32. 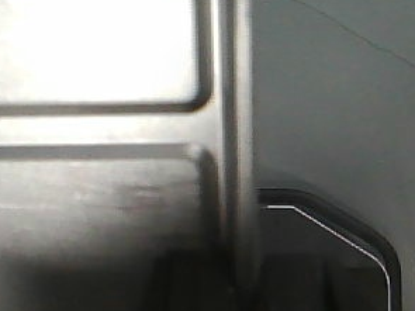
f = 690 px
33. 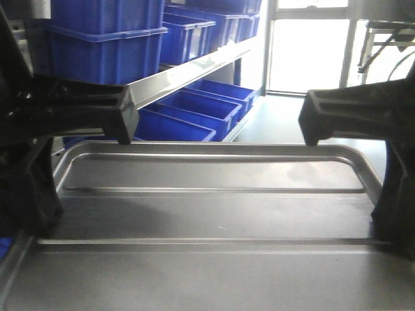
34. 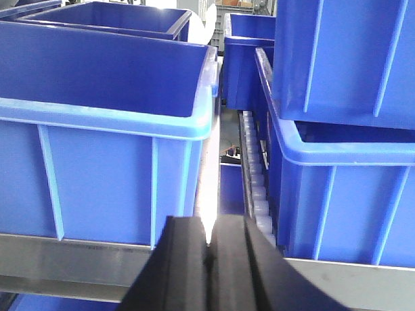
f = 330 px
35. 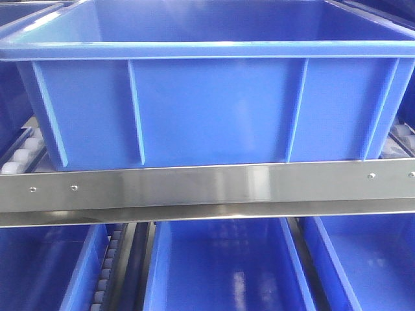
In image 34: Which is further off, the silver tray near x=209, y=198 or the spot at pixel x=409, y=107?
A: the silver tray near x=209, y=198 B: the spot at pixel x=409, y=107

A: the silver tray near x=209, y=198

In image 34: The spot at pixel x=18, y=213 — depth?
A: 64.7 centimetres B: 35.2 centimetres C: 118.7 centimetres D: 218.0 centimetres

B: 35.2 centimetres

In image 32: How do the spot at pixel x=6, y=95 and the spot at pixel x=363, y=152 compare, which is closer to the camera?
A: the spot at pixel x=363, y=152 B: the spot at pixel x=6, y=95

B: the spot at pixel x=6, y=95

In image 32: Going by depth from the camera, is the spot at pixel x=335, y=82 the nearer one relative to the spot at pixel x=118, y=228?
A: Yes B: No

B: No

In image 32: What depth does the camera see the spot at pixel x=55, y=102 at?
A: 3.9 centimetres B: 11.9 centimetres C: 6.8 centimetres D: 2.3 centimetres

B: 11.9 centimetres

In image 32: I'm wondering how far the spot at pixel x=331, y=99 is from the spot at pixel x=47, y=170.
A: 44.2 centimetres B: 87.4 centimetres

B: 87.4 centimetres

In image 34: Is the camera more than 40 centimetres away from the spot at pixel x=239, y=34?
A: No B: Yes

B: Yes

